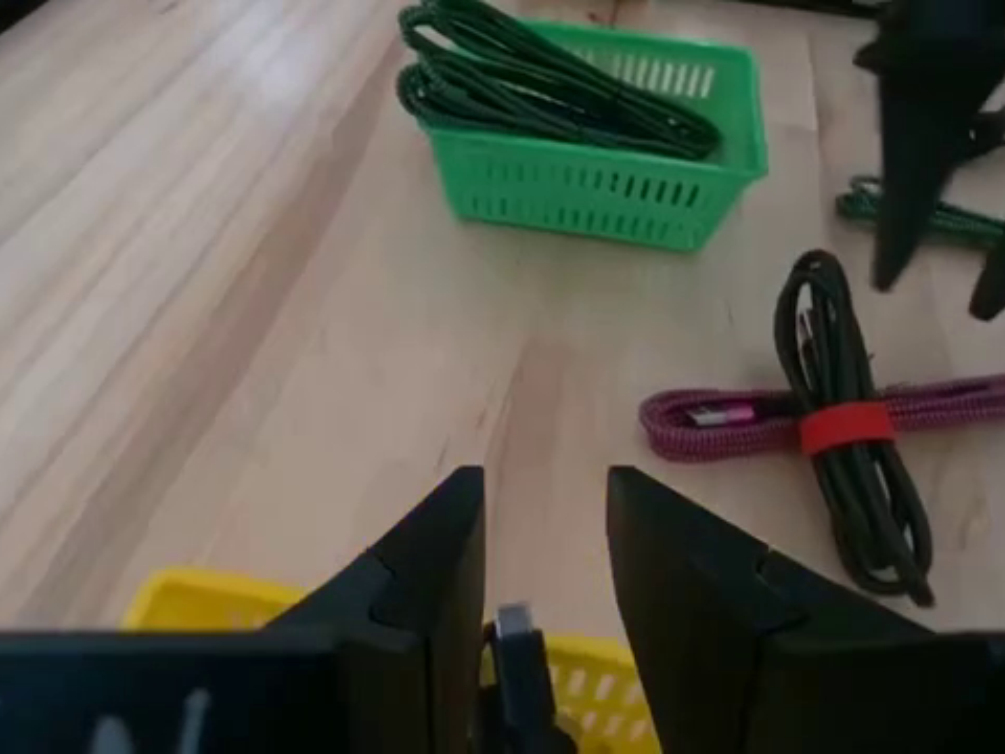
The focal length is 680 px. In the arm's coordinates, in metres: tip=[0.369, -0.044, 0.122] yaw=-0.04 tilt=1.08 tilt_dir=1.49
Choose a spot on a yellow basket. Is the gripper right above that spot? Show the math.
Yellow basket: at (187, 600)
Where the gripper would land: (518, 644)
Offset right in the image ≈ -0.083 m
Offset up in the image ≈ 0.015 m
Image right, in the arm's axes = (cos(yaw), sin(yaw)) = (cos(-0.04), sin(-0.04)) = (0.999, -0.040)
Image up, in the arm's axes = (-sin(yaw), cos(yaw)) = (0.040, 0.999)
Move = offset right × image right + offset up × image up = -0.083 × (0.999, -0.040) + 0.015 × (0.040, 0.999) = (-0.082, 0.018) m
New position = tip + move = (0.369, -0.044) + (-0.082, 0.018) = (0.287, -0.026) m
Length of the move = √((-0.082)² + 0.018²) = 0.084 m
Lined up (within 0.02 m)? 0.084 ≥ 0.02, so no
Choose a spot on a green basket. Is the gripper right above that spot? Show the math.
Green basket: at (648, 200)
Where the gripper would land: (518, 644)
Offset right in the image ≈ 0.066 m
Offset up in the image ≈ 0.207 m
Image right, in the arm's axes = (cos(yaw), sin(yaw)) = (cos(-0.04), sin(-0.04)) = (0.999, -0.040)
Image up, in the arm's axes = (-sin(yaw), cos(yaw)) = (0.040, 0.999)
Move = offset right × image right + offset up × image up = 0.066 × (0.999, -0.040) + 0.207 × (0.040, 0.999) = (0.074, 0.204) m
New position = tip + move = (0.369, -0.044) + (0.074, 0.204) = (0.443, 0.160) m
Length of the move = √(0.074² + 0.204²) = 0.217 m
Lined up (within 0.02 m)? 0.217 ≥ 0.02, so no
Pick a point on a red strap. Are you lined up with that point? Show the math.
Red strap: at (853, 422)
Where the gripper would land: (518, 644)
Offset right in the image ≈ 0.120 m
Offset up in the image ≈ 0.086 m
Image right, in the arm's axes = (cos(yaw), sin(yaw)) = (cos(-0.04), sin(-0.04)) = (0.999, -0.040)
Image up, in the arm's axes = (-sin(yaw), cos(yaw)) = (0.040, 0.999)
Move = offset right × image right + offset up × image up = 0.120 × (0.999, -0.040) + 0.086 × (0.040, 0.999) = (0.123, 0.081) m
New position = tip + move = (0.369, -0.044) + (0.123, 0.081) = (0.492, 0.037) m
Length of the move = √(0.123² + 0.081²) = 0.147 m
Lined up (within 0.02 m)? 0.147 ≥ 0.02, so no
